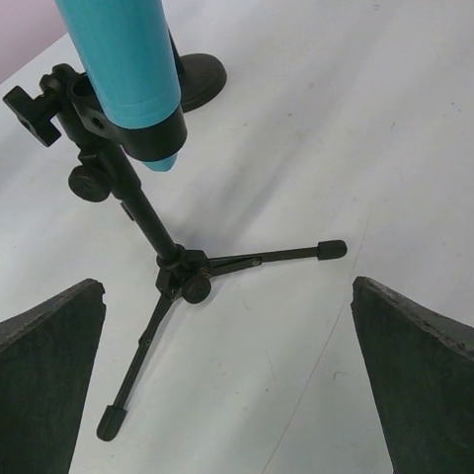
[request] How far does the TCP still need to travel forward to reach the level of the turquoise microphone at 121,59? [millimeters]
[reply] 54 mm
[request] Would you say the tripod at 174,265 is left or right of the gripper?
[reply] Left
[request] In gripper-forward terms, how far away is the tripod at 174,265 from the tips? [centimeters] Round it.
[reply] 10 cm
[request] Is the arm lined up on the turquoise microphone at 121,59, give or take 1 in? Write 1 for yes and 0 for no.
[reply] 0
